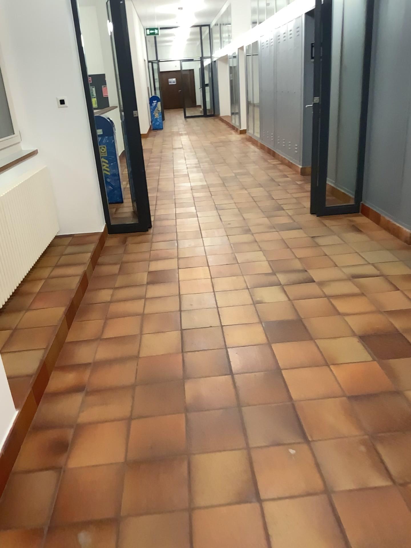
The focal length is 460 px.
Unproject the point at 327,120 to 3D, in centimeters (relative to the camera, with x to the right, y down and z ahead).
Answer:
(122, -147, 454)

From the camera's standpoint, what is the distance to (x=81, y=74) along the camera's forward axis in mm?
3922

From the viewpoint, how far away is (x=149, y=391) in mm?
2229

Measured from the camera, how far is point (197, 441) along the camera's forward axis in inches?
74.6

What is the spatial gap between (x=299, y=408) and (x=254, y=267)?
167 cm

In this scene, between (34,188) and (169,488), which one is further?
(34,188)

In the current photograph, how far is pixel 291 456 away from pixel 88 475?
792mm

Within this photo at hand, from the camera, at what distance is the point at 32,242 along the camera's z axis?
3365mm

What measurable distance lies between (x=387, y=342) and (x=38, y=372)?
1822 mm

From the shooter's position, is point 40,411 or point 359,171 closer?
point 40,411

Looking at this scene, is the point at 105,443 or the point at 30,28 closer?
the point at 105,443

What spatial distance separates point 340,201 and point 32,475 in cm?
416

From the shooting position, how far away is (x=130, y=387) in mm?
2271

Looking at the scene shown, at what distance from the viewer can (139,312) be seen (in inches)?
118

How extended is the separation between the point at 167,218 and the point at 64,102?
1564 millimetres

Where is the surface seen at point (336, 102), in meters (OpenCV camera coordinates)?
(1.34, -1.69, 4.67)

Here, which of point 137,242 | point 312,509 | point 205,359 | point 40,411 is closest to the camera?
point 312,509

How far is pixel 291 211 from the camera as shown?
4.88 metres

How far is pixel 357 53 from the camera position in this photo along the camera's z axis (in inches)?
170

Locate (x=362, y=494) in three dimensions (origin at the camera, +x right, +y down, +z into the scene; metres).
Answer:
(0.55, 0.79, 1.60)

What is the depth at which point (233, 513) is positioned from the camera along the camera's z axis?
1.57 m

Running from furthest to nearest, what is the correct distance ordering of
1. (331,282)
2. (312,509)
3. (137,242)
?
(137,242), (331,282), (312,509)

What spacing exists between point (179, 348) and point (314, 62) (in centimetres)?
323
